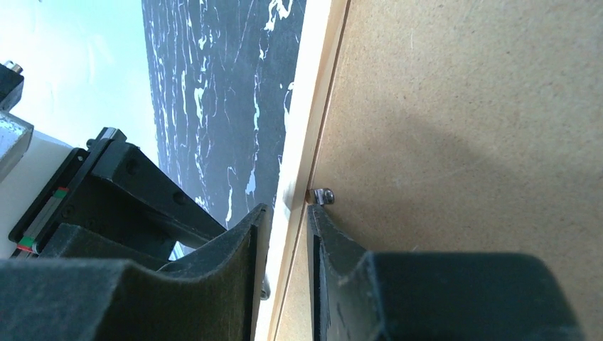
the surface at column 122, row 107 camera distance: 553 millimeters
nearest to cam (the surface at column 267, row 69|the surface at column 100, row 43): The surface at column 267, row 69
straight-line distance the surface at column 122, row 107 to the surface at column 99, row 195: 476 millimeters
estimated 3D distance, the surface at column 313, row 20 to the surface at column 230, row 163: 175 millimeters
